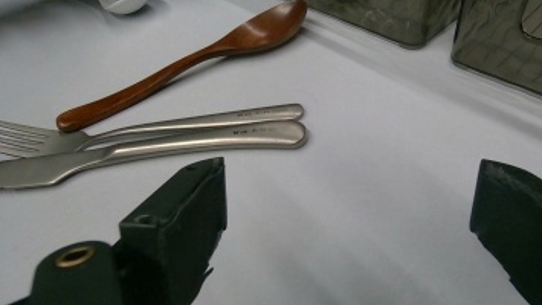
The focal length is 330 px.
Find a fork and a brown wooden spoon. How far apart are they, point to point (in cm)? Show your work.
Fork: at (22, 141), depth: about 20.2 cm
Brown wooden spoon: at (272, 28), depth: about 23.2 cm
Offset in the image plane: about 17.0 cm
Depth offset = 23.2 - 20.2 = 3.0 cm
Total distance = sqrt(offset in the image plane^2 + depth offset^2) = sqrt(17.0^2 + 3.0^2) = 17.3 cm
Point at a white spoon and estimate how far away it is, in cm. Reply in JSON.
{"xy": [124, 5], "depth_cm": 29.6}
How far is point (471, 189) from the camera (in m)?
0.148
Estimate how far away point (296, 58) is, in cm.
23.0
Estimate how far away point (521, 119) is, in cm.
17.0
